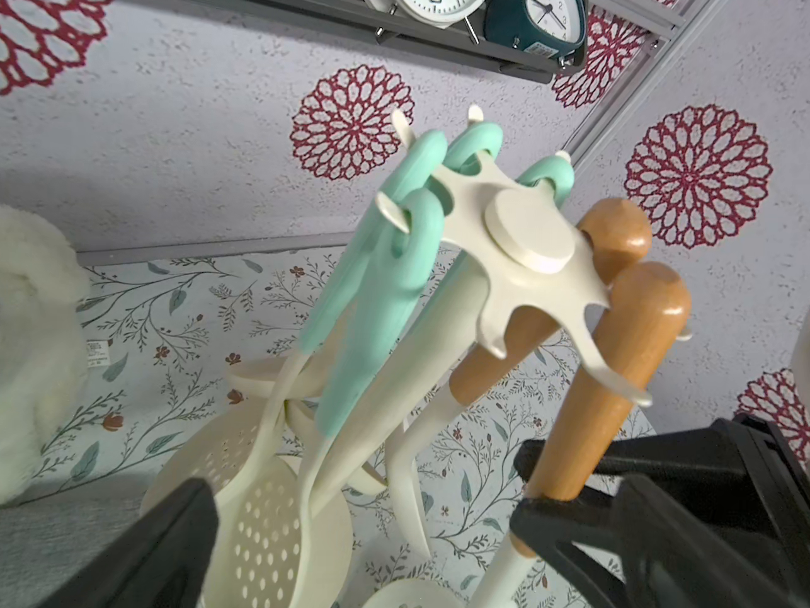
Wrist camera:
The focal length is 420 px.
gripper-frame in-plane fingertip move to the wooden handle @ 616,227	6 cm right, 4 cm up.
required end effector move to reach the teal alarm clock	10 cm right, 11 cm up, 39 cm forward.
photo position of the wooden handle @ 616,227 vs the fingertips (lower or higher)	Higher.
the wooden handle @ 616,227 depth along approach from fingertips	6 cm.
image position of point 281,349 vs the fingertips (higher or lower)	Higher.
